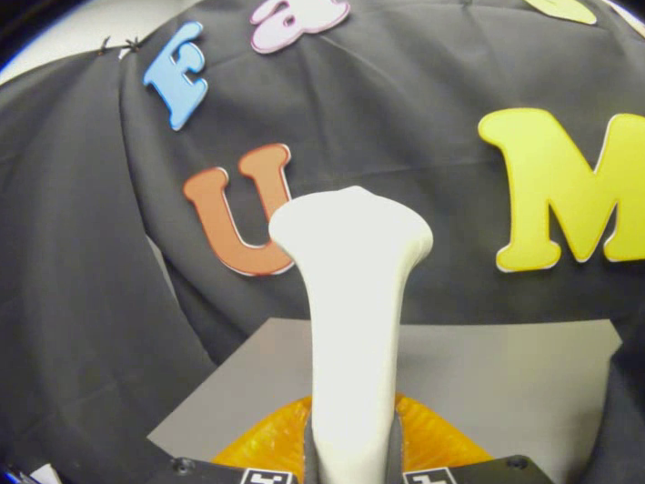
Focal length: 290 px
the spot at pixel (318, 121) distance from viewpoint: 474 millimetres.
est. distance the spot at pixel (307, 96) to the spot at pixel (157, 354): 758 millimetres.
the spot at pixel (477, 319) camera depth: 464 millimetres.
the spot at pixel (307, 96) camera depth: 465 millimetres.
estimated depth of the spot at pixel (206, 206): 618 millimetres.
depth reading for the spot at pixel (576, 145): 300 millimetres.
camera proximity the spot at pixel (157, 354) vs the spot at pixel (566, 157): The spot at pixel (566, 157).
